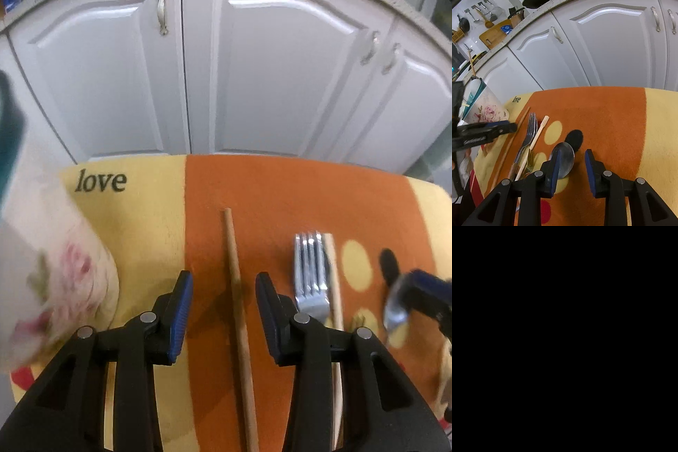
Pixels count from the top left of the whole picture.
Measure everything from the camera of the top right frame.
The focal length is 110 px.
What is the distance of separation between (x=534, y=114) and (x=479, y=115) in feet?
0.489

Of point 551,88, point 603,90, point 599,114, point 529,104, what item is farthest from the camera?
point 551,88

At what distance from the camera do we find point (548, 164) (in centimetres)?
8.7

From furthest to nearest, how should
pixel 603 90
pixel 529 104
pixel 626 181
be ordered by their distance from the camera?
1. pixel 529 104
2. pixel 603 90
3. pixel 626 181

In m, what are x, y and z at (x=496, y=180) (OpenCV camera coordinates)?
(-0.146, 0.135, 0.166)

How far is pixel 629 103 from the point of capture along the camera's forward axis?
0.135m

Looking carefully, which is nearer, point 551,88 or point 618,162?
point 618,162

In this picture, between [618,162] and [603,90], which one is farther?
[603,90]

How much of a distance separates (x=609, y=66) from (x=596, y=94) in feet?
1.352

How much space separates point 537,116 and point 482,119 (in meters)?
0.147

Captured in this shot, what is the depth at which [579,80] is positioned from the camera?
0.679 m

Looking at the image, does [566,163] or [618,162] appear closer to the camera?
[618,162]

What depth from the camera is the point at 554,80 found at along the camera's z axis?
78.6 cm

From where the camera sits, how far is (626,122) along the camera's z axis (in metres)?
0.123

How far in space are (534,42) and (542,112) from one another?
54.5 cm

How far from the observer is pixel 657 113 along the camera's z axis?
105mm

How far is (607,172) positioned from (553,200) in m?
0.083

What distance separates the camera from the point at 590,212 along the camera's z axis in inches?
3.05

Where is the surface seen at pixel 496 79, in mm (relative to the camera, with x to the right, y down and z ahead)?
(-459, -236, 619)

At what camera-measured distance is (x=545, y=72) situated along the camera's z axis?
748 millimetres

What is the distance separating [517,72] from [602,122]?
0.796 metres

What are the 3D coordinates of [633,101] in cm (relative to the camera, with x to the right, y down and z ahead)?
(9.6, -1.9, 13.4)

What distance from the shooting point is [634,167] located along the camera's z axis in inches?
3.41
